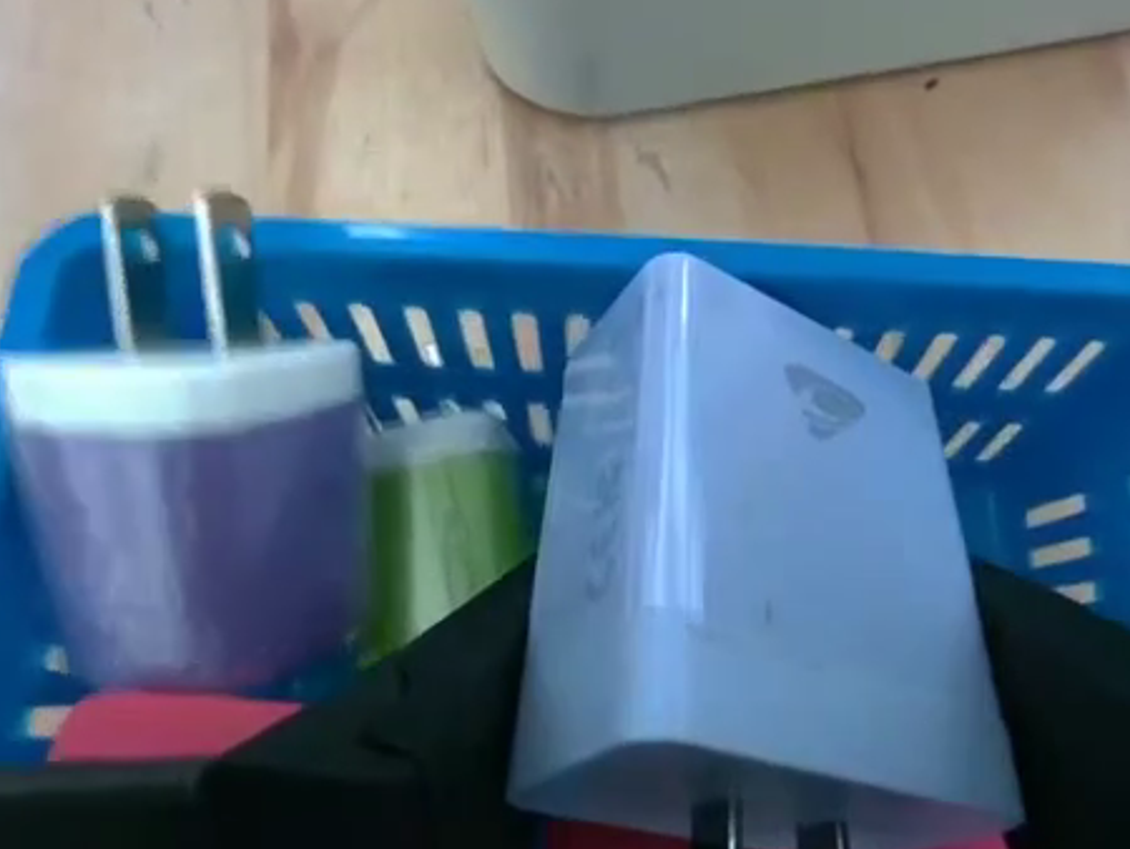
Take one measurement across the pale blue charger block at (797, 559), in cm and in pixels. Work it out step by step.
Physical span ≈ 4.8 cm
Endpoints: (544, 529), (973, 581)
Span in the image = √((973 − 544)² + (581 − 529)²) = 432 px
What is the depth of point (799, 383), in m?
0.09
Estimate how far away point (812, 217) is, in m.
0.17
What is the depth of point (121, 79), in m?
0.17
